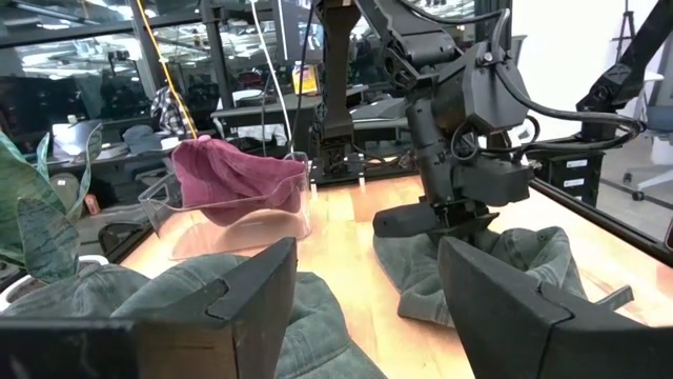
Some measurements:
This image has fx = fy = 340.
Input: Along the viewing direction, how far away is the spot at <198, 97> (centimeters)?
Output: 351.4 cm from the camera.
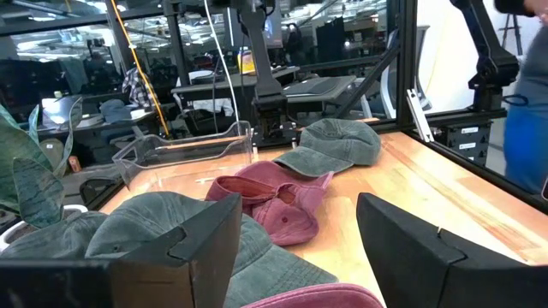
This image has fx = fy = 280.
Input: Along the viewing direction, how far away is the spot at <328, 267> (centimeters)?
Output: 33.7 cm from the camera.
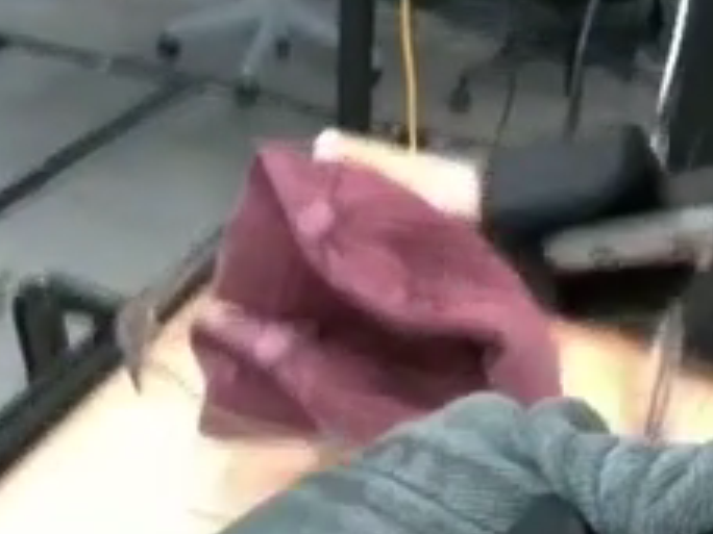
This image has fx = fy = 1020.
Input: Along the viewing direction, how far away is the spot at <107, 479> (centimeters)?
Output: 56.2 cm from the camera.
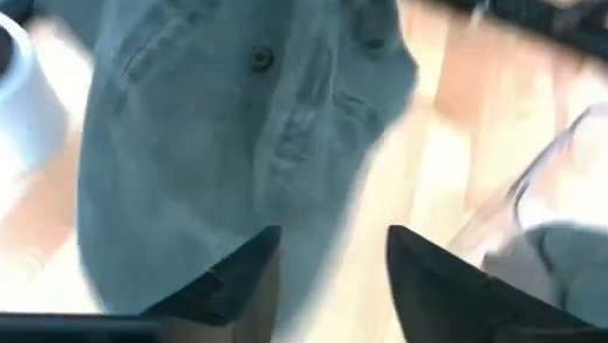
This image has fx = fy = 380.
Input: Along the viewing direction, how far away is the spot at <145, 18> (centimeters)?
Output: 15.0 cm from the camera.
